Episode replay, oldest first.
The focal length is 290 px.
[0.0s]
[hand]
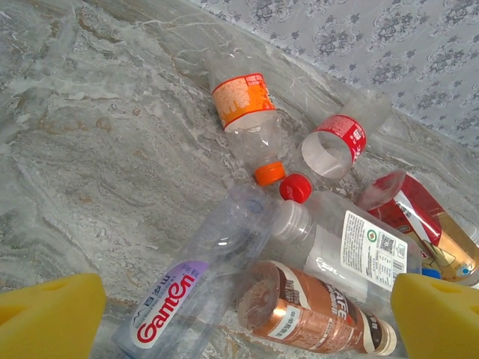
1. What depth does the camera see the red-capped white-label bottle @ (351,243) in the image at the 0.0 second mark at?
27.8 cm
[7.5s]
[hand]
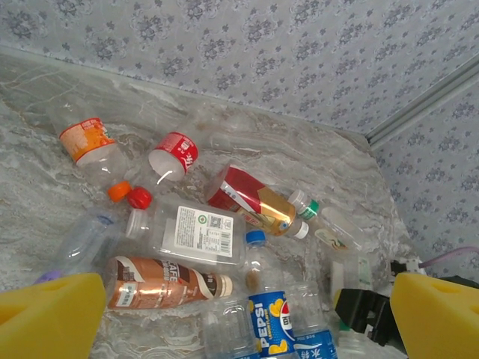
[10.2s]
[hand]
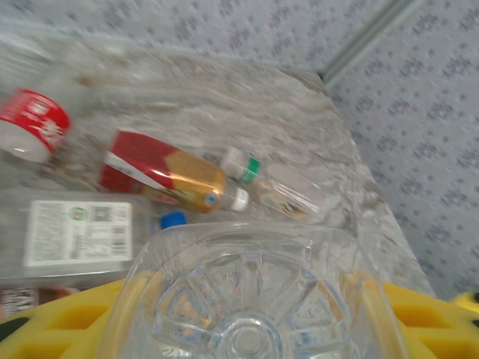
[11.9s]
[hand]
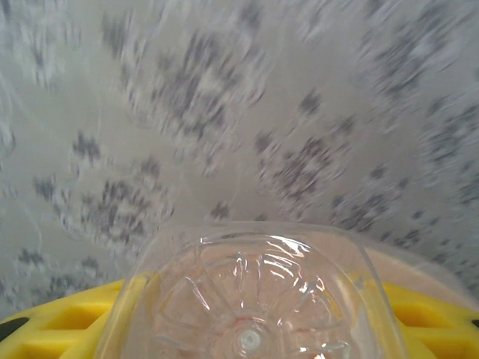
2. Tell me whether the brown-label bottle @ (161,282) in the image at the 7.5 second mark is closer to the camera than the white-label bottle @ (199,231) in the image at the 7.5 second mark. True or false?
True
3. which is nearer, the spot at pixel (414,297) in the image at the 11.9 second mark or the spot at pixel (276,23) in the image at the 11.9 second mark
The spot at pixel (414,297) in the image at the 11.9 second mark
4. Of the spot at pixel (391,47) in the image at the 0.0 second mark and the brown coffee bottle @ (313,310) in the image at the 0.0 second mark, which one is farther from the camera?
The spot at pixel (391,47) in the image at the 0.0 second mark
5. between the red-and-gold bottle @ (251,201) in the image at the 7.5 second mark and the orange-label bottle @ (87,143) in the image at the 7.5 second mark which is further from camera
The red-and-gold bottle
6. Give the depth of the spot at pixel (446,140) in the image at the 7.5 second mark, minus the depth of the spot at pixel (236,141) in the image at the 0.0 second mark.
44.0 cm
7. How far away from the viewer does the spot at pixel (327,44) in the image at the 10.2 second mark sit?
70.0 cm
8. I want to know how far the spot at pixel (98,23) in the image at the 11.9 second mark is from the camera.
11.1 cm
